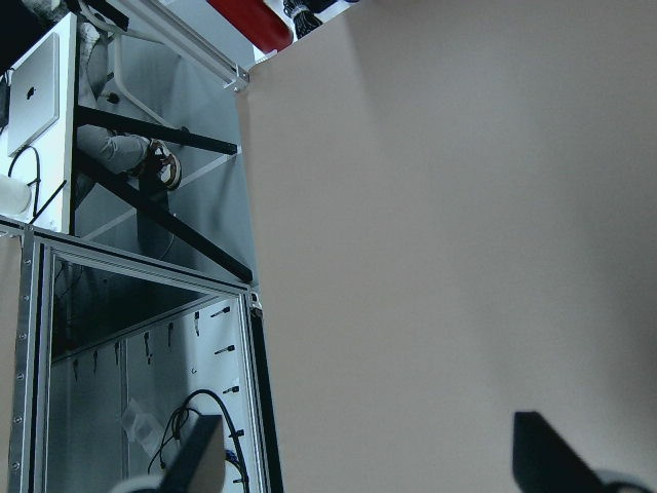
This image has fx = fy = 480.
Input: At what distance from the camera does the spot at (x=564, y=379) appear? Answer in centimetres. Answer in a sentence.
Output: The estimated depth of the spot at (x=564, y=379) from the camera is 42.4 centimetres.
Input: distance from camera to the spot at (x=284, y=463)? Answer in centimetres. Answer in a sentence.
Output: The camera is separated from the spot at (x=284, y=463) by 54.1 centimetres.
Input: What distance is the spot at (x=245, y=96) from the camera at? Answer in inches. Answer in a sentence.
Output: In camera coordinates, the spot at (x=245, y=96) has a depth of 29.3 inches.
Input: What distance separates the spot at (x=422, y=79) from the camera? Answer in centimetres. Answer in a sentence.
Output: The distance between the lens and the spot at (x=422, y=79) is 58.1 centimetres.
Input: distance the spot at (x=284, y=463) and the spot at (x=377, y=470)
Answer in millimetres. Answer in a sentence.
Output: From the spot at (x=284, y=463) to the spot at (x=377, y=470) it is 115 millimetres.
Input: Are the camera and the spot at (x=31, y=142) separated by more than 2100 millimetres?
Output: Nope
